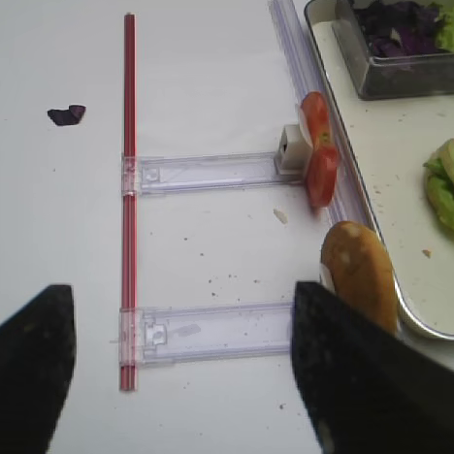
how far left-right is the purple scrap relative to the hand
Give it in mm. Roughly is fine. Left: 95 mm
If the gripper moves 220 mm in the direction it points, is it still short of the purple scrap, or not? Yes
